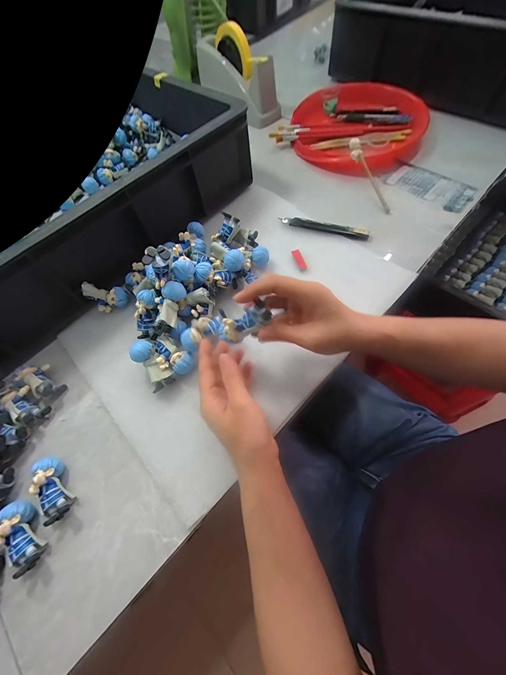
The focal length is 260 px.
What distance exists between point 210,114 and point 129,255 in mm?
264

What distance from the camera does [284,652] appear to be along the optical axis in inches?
7.94

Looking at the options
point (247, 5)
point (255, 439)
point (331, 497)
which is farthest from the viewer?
point (247, 5)

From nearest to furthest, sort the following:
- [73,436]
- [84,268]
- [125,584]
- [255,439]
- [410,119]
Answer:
[255,439] → [125,584] → [73,436] → [84,268] → [410,119]

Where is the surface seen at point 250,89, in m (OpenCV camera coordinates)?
(-0.006, -0.513, 0.542)

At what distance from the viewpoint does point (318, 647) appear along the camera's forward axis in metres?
0.207

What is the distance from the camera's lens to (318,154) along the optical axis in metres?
0.497

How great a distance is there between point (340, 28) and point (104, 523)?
1.068 meters

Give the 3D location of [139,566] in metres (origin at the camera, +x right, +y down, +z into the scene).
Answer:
(-0.108, 0.217, 0.249)

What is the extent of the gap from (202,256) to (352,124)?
1.425ft

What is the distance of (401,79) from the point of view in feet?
2.082

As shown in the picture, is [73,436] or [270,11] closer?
[73,436]

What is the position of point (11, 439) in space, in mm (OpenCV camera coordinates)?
(-275, 116, 298)

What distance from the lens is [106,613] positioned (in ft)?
0.779

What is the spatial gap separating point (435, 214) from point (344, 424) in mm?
376

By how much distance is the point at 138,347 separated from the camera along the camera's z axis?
0.994 feet

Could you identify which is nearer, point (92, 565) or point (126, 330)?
point (92, 565)

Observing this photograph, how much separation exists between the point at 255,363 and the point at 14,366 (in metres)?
0.312

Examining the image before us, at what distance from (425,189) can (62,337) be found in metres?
0.614

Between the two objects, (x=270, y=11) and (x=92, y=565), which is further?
(x=270, y=11)

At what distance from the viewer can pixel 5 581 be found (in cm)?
25.0

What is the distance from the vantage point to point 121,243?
37.9 centimetres

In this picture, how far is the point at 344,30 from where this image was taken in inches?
24.54
